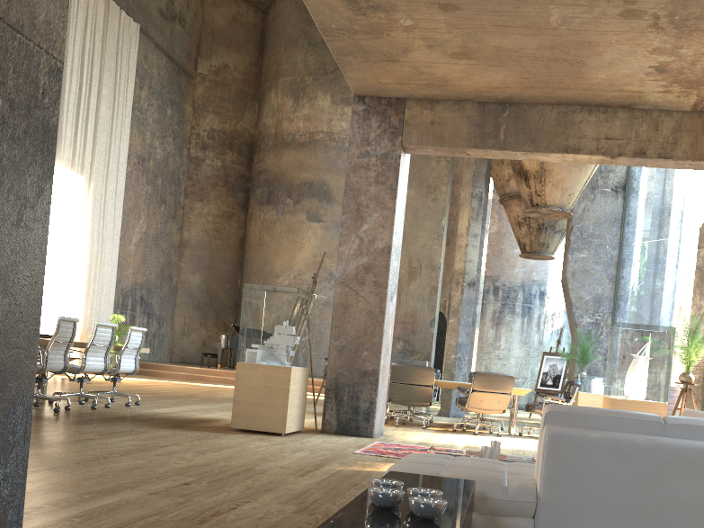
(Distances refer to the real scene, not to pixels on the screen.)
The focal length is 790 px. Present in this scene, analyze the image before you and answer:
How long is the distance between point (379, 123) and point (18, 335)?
723 cm

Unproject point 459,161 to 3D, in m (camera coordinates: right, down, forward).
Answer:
(3.10, -2.90, 23.21)

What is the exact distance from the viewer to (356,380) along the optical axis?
889 cm

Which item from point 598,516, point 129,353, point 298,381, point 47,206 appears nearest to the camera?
point 47,206

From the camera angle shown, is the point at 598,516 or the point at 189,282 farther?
the point at 189,282

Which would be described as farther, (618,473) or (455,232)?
(455,232)

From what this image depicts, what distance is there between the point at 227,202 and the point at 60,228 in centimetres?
778

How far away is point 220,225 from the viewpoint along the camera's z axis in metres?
24.9

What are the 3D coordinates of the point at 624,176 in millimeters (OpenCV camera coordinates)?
(5102, -1621, 14962)

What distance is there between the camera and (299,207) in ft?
77.0

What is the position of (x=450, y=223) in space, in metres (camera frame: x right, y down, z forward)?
(2.85, -1.14, 23.06)

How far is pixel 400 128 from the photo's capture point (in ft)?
30.2

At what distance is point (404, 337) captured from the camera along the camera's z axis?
1584 centimetres

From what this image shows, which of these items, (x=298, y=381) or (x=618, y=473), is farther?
(x=298, y=381)

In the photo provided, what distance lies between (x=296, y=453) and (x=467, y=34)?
13.2ft

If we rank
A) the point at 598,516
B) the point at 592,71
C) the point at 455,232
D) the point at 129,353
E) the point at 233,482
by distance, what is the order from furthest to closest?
the point at 455,232, the point at 129,353, the point at 592,71, the point at 233,482, the point at 598,516

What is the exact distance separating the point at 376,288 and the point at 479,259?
8.24 m

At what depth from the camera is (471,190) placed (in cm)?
1508

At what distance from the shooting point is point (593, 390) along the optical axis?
24897 mm

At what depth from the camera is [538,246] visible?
17687 millimetres

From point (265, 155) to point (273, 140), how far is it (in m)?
0.52

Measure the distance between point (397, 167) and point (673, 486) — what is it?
6368 mm

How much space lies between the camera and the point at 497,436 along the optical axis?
35.4ft
